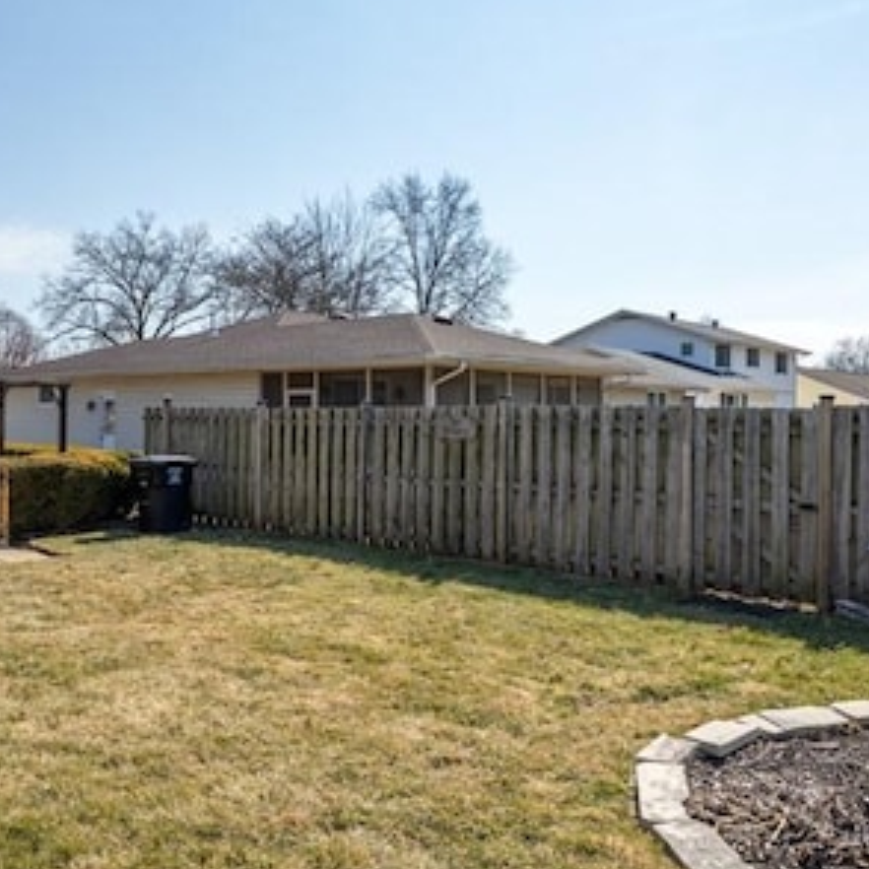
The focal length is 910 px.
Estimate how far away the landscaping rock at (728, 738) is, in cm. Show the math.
Edges: (699, 754), (756, 725)
Physical size ≈ 29.8 cm
Size in pixels = √((756 − 699)² + (754 − 725)²) = 64 px
Distance = focal length × physical size / size in pixels = 910 × 29.8 / 64 = 423.7 cm
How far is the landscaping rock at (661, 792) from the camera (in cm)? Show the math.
Edges: (661, 763), (661, 822)
Physical size ≈ 23.2 cm
Size in pixels = 822 − 763 = 59 px
Distance = focal length × physical size / size in pixels = 910 × 23.2 / 59 = 357.8 cm
